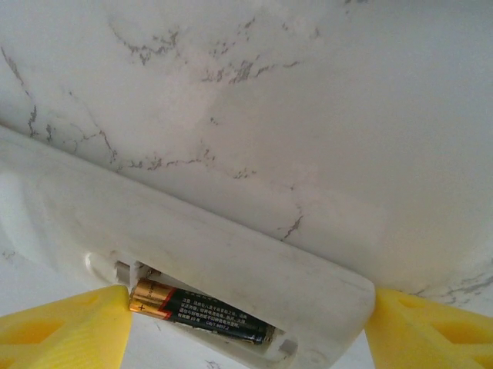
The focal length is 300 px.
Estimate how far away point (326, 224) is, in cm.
8.7
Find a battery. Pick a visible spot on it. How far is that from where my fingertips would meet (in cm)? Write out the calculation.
Where the fingertips would meet: at (248, 303), depth ~ 9.3 cm
Battery: at (158, 300), depth ~ 9.2 cm
Forward = object depth - fingertip depth = 9.2 - 9.3 = -0.1 cm
Right of the fingertips ~ -2.7 cm
Down from the fingertips ~ -0.2 cm
Distance = sqrt(forward**2 + right**2 + down**2) = sqrt((-0.1)**2 + (-2.7)**2 + (-0.2)**2) = 2.7 cm
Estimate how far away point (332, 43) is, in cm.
6.2
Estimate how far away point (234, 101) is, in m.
0.076
